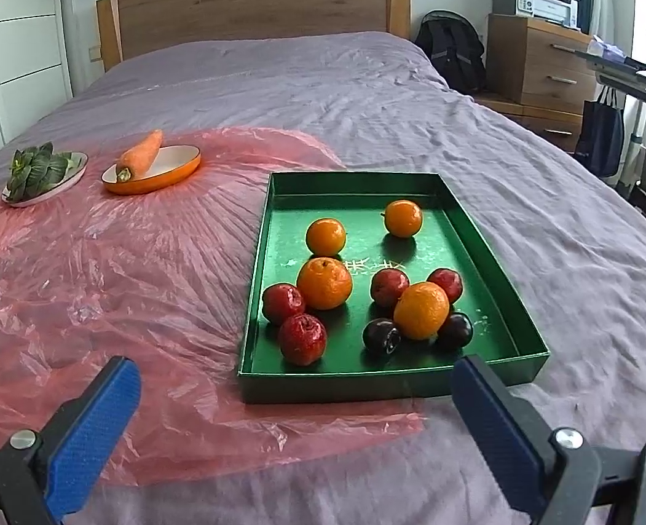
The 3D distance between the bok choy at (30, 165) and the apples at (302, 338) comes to 58.0 centimetres.
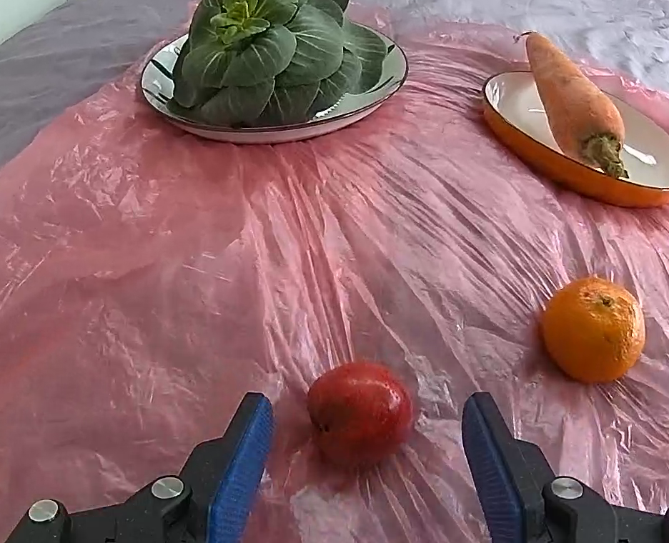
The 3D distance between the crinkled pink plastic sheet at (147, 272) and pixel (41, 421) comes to 7.0 centimetres.
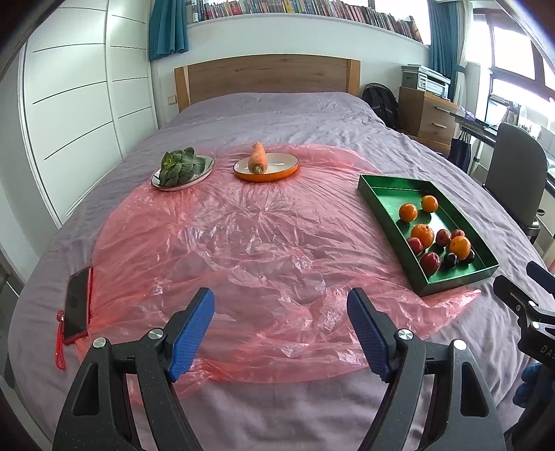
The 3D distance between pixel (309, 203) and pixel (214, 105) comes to 128.4 centimetres.
